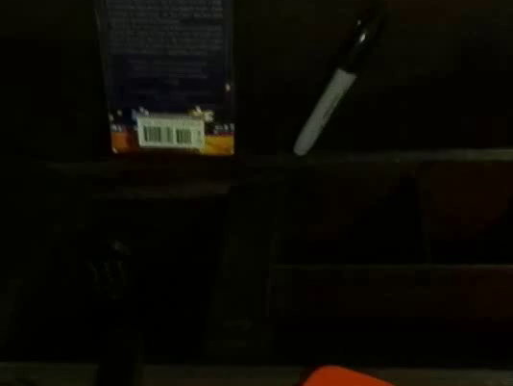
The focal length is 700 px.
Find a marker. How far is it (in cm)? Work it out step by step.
Position in the image: (368, 25)
Opposite edges: (302, 155), (379, 6)
Size in the image = √((379 − 302)² + (155 − 6)²) = 168 px
Real size ≈ 13.5 cm
Distance from the camera = focal length × real size / size in the image = 700 × 13.5 / 168 = 56.2 cm
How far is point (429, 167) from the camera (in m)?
0.618
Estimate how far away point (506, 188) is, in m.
0.621
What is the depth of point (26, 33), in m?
0.588
